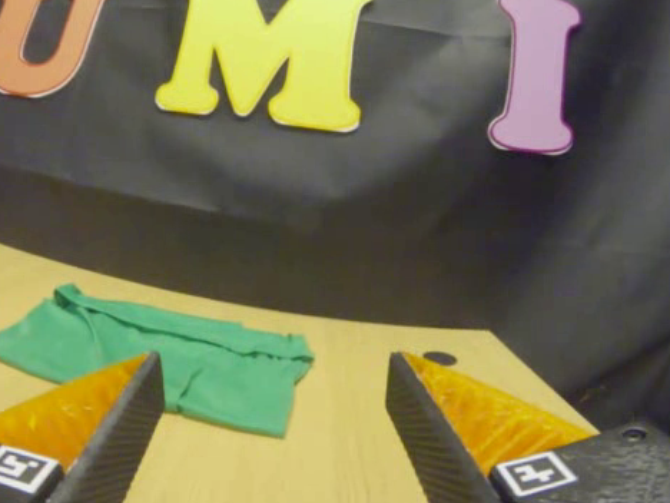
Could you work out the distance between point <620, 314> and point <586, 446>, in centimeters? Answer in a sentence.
Measured point to point, point <620, 314> and point <586, 446> are 79.2 centimeters apart.

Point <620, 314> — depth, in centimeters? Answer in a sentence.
Point <620, 314> has a depth from the camera of 71.3 centimeters.

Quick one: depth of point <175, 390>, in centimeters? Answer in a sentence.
From where the picture was taken, point <175, 390> is about 47.2 centimeters away.

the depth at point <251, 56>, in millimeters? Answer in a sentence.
Point <251, 56> has a depth from the camera of 672 millimeters.

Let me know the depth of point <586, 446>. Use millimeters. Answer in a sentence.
Looking through the camera, point <586, 446> is about 80 millimeters away.

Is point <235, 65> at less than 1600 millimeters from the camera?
yes

